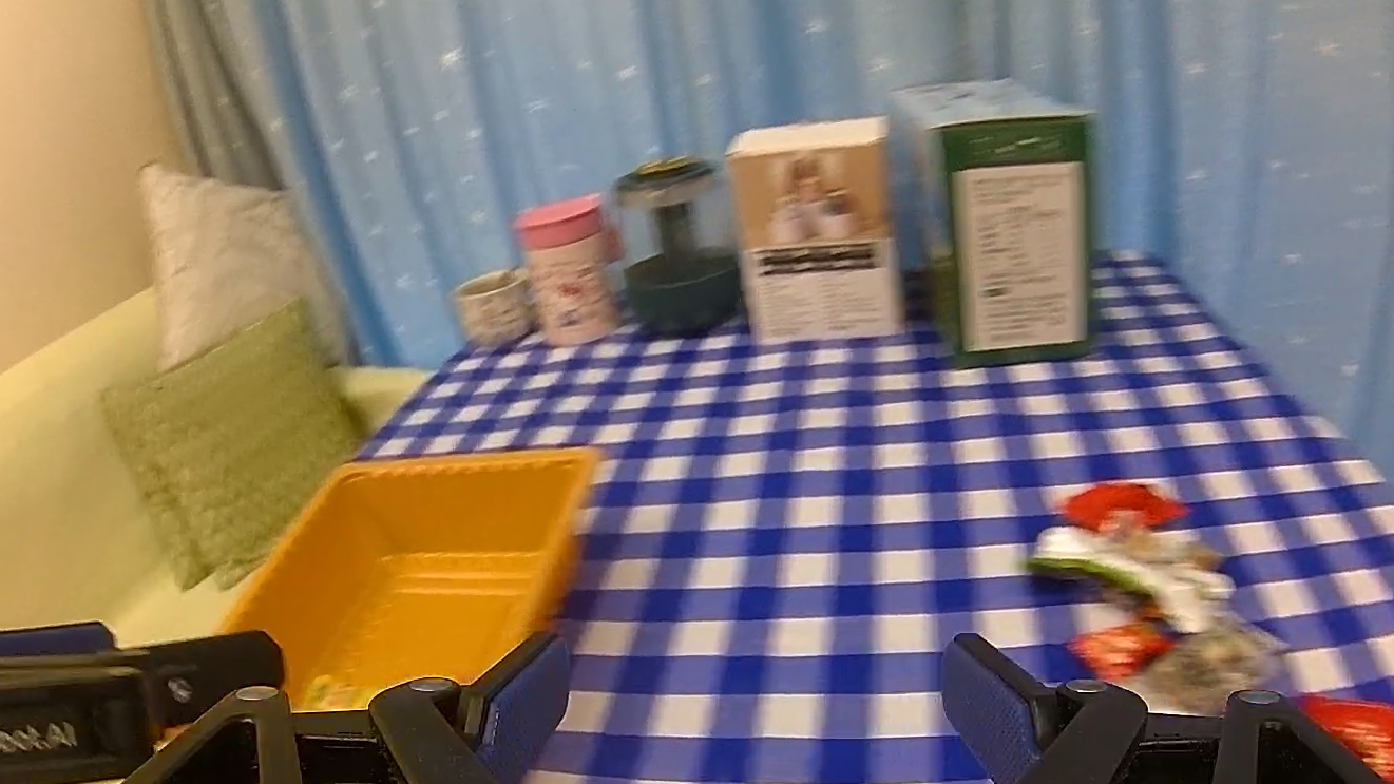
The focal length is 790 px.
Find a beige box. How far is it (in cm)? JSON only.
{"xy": [813, 215], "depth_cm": 65.7}
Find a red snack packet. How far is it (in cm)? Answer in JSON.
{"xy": [1124, 649], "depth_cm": 34.6}
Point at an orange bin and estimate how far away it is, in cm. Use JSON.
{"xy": [415, 568], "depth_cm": 51.2}
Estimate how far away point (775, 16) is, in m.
0.87
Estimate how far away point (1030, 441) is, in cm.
52.7
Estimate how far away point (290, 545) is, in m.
0.45
